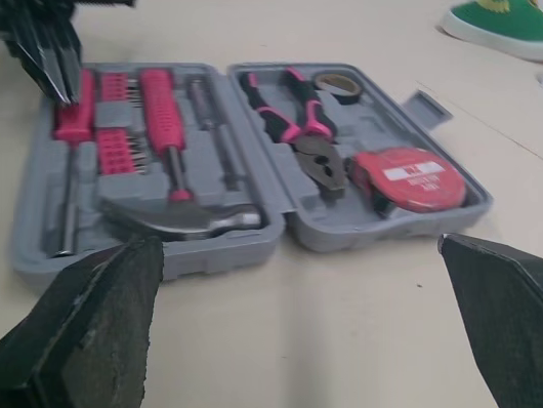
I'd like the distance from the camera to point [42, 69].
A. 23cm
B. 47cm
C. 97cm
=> A. 23cm
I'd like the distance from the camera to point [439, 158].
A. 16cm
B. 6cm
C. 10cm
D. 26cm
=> D. 26cm
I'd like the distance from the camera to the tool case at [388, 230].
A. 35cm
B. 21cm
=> B. 21cm
